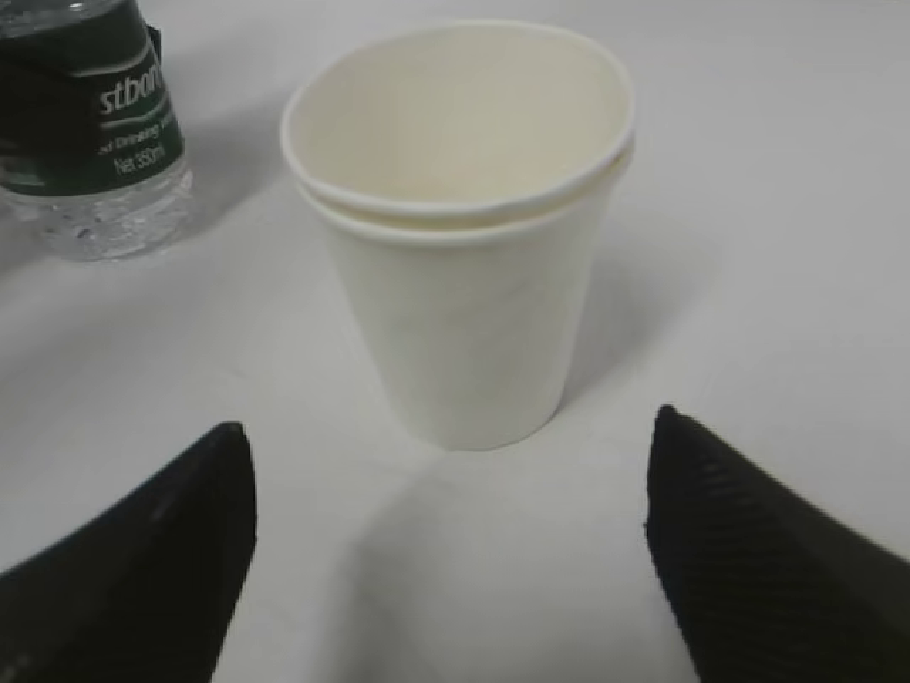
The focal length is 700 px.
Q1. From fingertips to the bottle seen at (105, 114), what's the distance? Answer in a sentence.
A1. The gap between the jaw tips and the bottle seen at (105, 114) is about 0.177 metres.

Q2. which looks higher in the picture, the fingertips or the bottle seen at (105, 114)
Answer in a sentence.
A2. The bottle seen at (105, 114) is higher in the picture.

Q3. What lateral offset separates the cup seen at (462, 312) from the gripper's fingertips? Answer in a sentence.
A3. The TCP must translate sideways to align with the cup seen at (462, 312), by 0.003 metres to the right.

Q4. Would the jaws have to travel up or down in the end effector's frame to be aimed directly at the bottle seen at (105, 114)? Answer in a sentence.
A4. In the gripper frame, pointing straight at the bottle seen at (105, 114) requires the gripper to move up.

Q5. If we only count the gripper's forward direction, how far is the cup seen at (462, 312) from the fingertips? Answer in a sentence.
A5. Looking down the gripper's axis, the fingertips are behind the cup seen at (462, 312) by 0.035 metres.

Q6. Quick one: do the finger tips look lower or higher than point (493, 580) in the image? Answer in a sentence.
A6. The finger tips are higher in the image.

